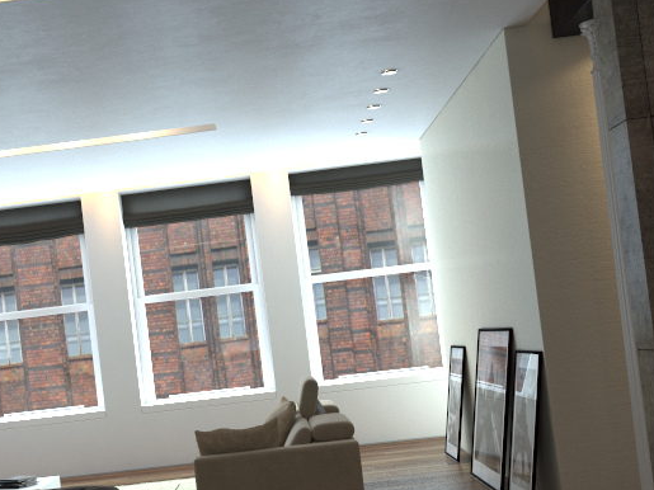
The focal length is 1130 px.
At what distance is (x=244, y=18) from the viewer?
616 cm

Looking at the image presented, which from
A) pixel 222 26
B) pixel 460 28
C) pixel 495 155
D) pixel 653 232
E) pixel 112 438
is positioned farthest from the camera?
pixel 112 438

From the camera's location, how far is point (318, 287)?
12.4m

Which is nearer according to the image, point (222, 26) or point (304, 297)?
point (222, 26)

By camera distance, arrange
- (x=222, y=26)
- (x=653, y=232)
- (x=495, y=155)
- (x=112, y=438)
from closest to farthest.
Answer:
(x=653, y=232) → (x=222, y=26) → (x=495, y=155) → (x=112, y=438)

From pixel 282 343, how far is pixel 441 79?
434 cm

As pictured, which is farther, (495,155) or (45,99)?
(495,155)

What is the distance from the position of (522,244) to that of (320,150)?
13.3 ft

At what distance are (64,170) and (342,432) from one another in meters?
4.52

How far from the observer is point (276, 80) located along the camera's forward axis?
776cm

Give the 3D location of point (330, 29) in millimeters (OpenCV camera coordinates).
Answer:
(15, -1245, 6655)

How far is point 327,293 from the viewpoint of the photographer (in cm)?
1237

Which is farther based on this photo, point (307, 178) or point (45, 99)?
point (307, 178)

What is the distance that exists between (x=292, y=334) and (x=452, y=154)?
3.33 metres

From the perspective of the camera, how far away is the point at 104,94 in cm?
745

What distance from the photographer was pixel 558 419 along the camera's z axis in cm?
704

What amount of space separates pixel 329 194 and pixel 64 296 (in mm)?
3141

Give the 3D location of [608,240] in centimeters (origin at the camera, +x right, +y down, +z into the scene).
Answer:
(171, -2, 714)

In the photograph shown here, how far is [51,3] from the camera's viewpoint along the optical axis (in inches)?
213

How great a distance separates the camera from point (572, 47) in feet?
23.7

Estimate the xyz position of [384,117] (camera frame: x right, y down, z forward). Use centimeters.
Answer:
(47, -108, 973)

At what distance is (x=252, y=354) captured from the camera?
12.3 metres

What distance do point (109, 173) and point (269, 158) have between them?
5.16 feet
